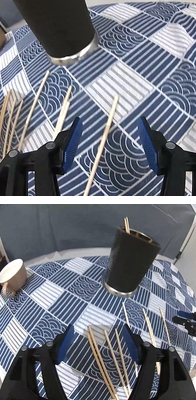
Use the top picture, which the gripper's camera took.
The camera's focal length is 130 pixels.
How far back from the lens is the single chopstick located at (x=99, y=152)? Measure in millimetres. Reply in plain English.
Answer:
The single chopstick located at (x=99, y=152) has a depth from the camera of 160 millimetres.
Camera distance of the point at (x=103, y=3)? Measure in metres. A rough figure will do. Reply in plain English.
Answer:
The distance between the lens and the point at (x=103, y=3) is 0.31 metres.
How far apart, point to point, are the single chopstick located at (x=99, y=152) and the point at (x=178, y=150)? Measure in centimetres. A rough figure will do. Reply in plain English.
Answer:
The vector from the single chopstick located at (x=99, y=152) to the point at (x=178, y=150) has a length of 11 centimetres.
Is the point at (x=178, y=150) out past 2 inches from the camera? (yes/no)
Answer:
Yes
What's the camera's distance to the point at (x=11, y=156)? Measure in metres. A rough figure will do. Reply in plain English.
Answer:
The camera sees the point at (x=11, y=156) at a depth of 0.07 metres.
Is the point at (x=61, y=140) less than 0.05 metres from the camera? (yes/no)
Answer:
No
